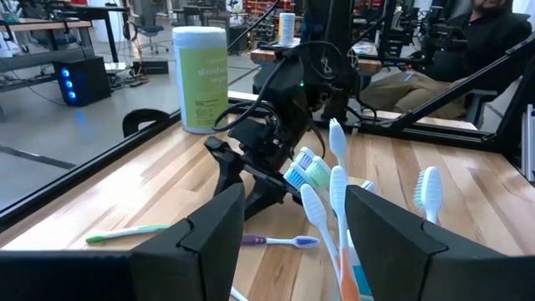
If the camera were rotated 180 degrees about its viewing axis, would the white toothbrush at pixel x=337, y=135 appear to the left of the gripper?
Options: no | yes
=> yes
With fake shallow focus locked on the nearest part of the scene, which of the white toothbrush at pixel x=337, y=135 or the purple toothbrush at pixel x=302, y=242 would look crisper?
Options: the purple toothbrush | the white toothbrush
=> the white toothbrush
